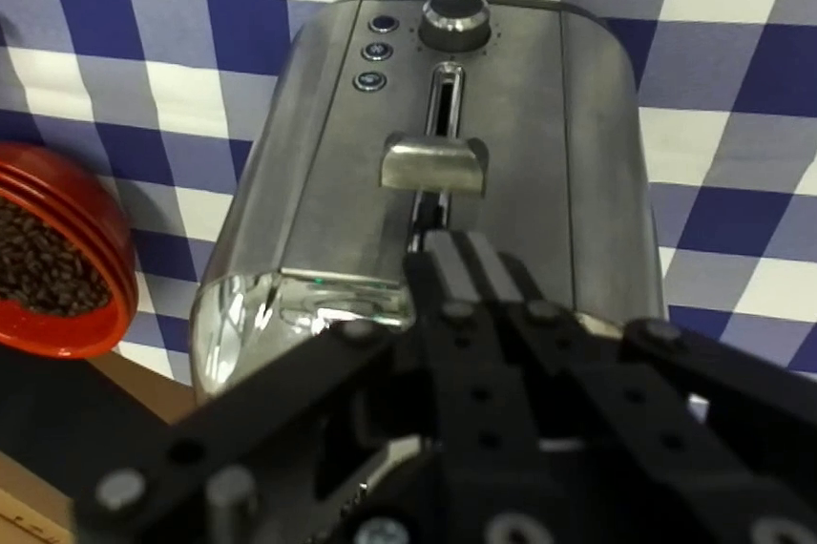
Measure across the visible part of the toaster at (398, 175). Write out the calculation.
Physical span ≈ 14.2 cm
Opposite edges: (231, 205), (638, 133)
Span in pixels = √((638 − 231)² + (205 − 133)²) = 413 px
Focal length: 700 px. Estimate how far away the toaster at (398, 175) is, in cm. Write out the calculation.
Distance from the camera = focal length × physical span / span in pixels = 700 × 14.2 / 413 = 24.1 cm
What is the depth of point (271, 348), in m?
0.203
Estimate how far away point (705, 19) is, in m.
0.284
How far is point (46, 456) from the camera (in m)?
0.834
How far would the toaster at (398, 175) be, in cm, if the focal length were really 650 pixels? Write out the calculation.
Distance from the camera = focal length × physical span / span in pixels = 650 × 14.2 / 413 = 22.3 cm
